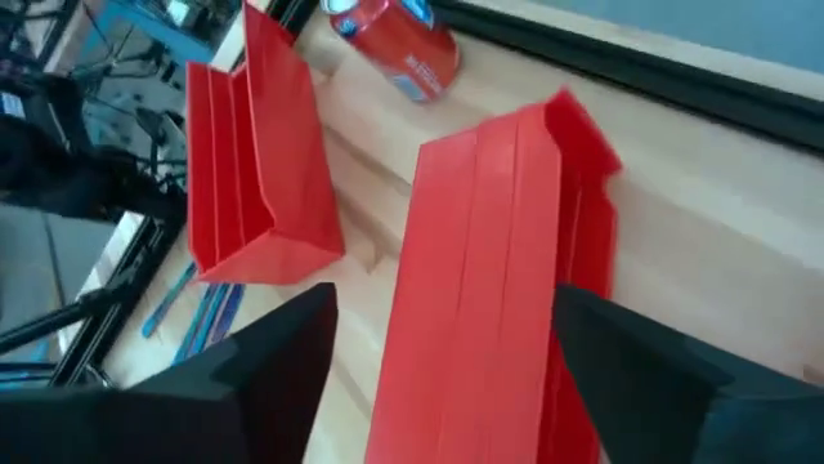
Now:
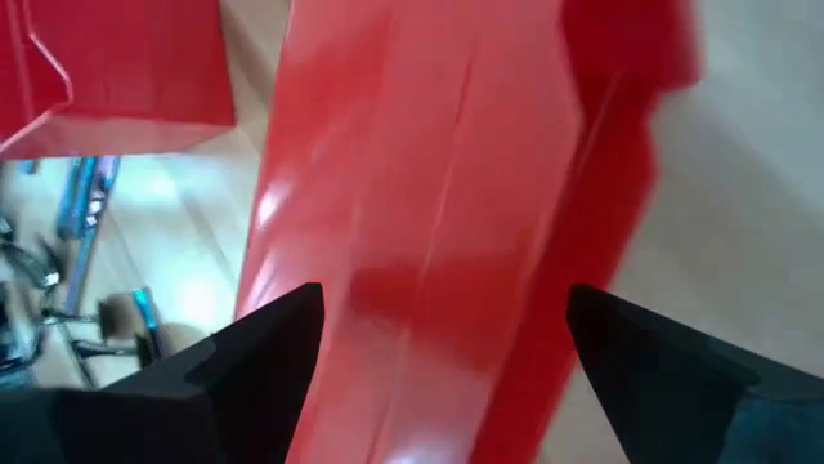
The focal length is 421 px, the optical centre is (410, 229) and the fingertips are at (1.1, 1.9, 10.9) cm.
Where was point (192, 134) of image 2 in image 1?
[320, 262]
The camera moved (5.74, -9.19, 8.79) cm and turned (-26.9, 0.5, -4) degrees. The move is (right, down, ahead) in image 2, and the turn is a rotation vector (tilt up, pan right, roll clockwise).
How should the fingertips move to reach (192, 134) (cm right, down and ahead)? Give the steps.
Same point in image 1: (320, 262)
Lens distortion: small
Without the rotation = (320, 262) rotated by (26.9, -0.5, 4) degrees = (314, 48)
Disparity in x = 314 - 192 = 122 px
Pixels from centre = 314 - 410 = -96 px
Depth = (focal length · move right - pixels from centre · move ahead) / disparity = (421 · 5.74 - (-96) · 8.79) / 122 = (2416.54 - (-843.84)) / 122 = 3260.38 / 122 = 26.7 cm
Right of the camera = (x - centre x) · depth / focal length = (192 - 410) · 26.7 / 421 = -13.8 cm
Down from the camera = (y - centre y) · depth / focal length = (134 - 229) · 26.7 / 421 = -6.0 cm
Offset = (right, down, depth) - fingertips = (-13.8, -6.0, 26.7) - (1.1, 1.9, 10.9) = (-14.9, -7.9, 15.8) cm
Would the fingertips close on that exact spot? no
